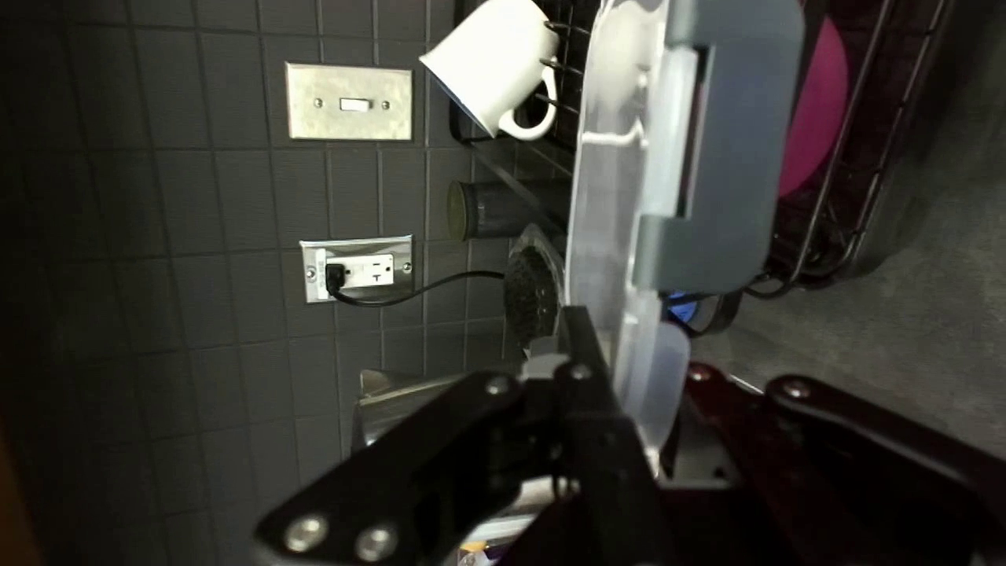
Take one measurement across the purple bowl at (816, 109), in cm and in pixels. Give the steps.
Physical size ≈ 6.2 cm
Opposite edges: (798, 189), (841, 37)
Apparent size = √((841 - 798)² + (189 - 37)²) = 158 px
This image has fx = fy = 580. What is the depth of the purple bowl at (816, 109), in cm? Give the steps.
Distance = focal length · physical size / apparent size = 580 · 6.2 / 158 = 22.8 cm
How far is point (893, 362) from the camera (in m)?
0.29
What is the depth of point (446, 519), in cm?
10.1
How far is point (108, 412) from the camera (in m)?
0.57
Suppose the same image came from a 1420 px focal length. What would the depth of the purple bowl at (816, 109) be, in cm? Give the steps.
Distance = focal length · physical size / apparent size = 1420 · 6.2 / 158 = 55.7 cm
